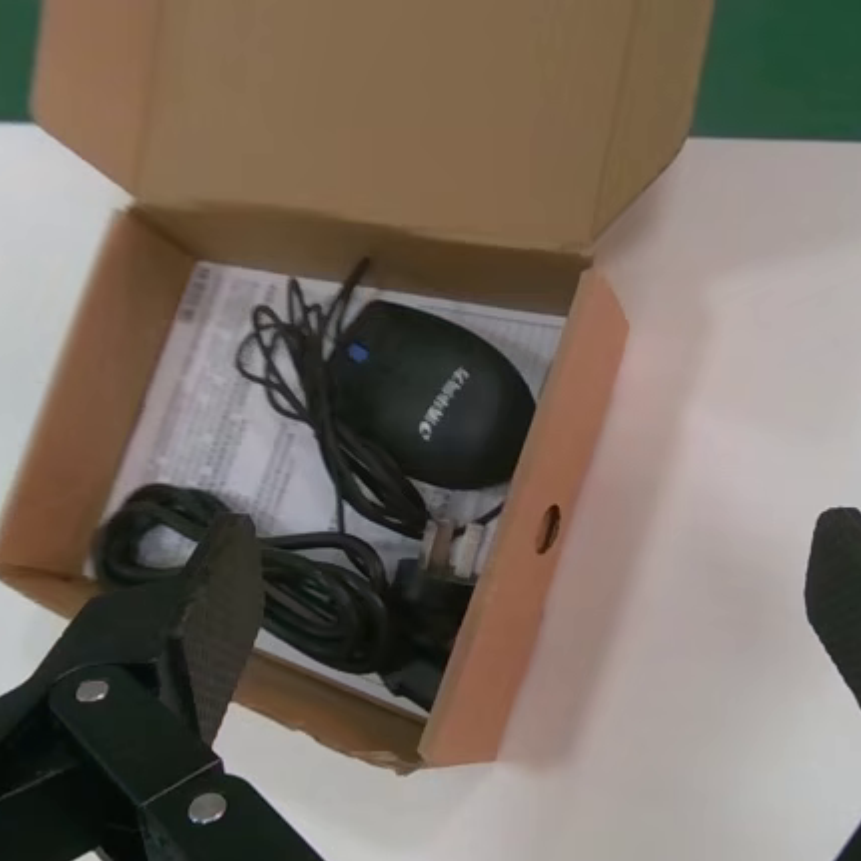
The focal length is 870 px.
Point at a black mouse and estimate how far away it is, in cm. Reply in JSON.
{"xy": [430, 390], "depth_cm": 33.2}
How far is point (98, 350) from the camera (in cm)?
40.5
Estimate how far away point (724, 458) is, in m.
0.320
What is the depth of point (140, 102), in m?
0.372
